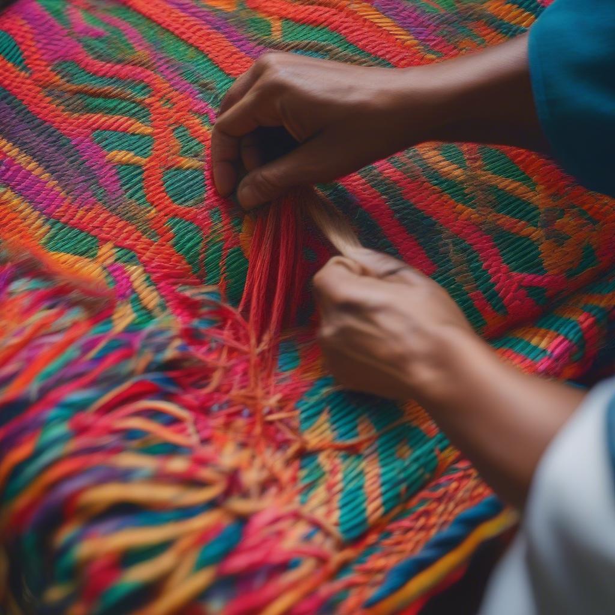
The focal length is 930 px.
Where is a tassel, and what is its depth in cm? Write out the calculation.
Position in the image: (286, 258)
Edge pixels: (251, 328), (316, 194)
Apparent size = sqrt((316 - 251)^2 + (328 - 194)^2) = 149 px
Actual size ≈ 8.5 cm
Depth = focal length * actual size / apparent size = 930 * 8.5 / 149 = 53.1 cm
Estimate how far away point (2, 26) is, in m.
0.598
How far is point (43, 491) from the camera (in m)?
0.428
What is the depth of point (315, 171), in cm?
51.8
